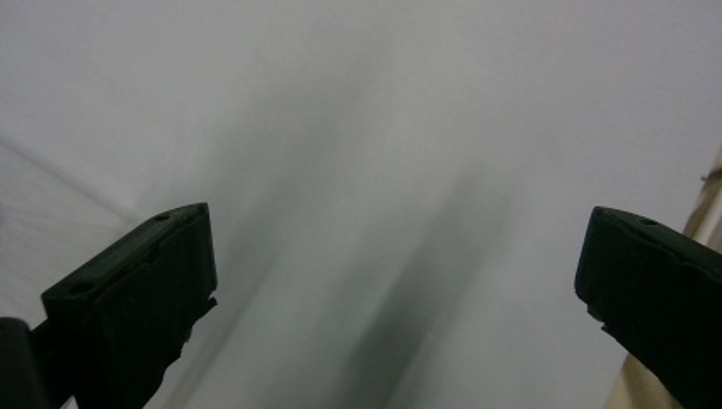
**How far does the camera sit from the surface at column 373, row 193?
[A] 0.085 meters
[B] 0.160 meters**
[B]

**What's the camera's distance to the surface at column 504, row 183?
[A] 0.162 meters
[B] 0.086 meters**
[A]

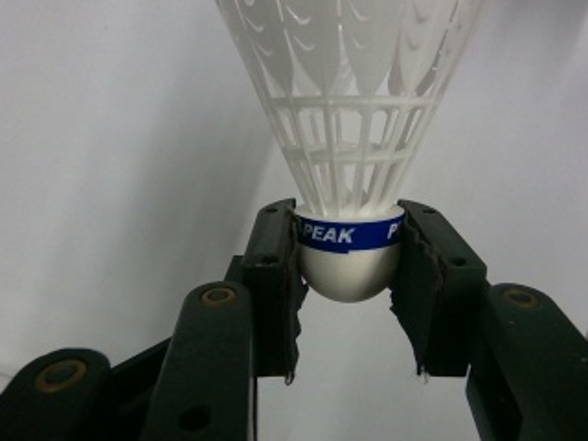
**How far does the camera sit from the surface at column 451, row 245?
[A] 0.081 meters
[B] 0.165 meters
[C] 0.116 meters**
[A]

**What's the camera's distance to the surface at column 250, row 46?
[A] 0.117 meters
[B] 0.075 meters**
[B]

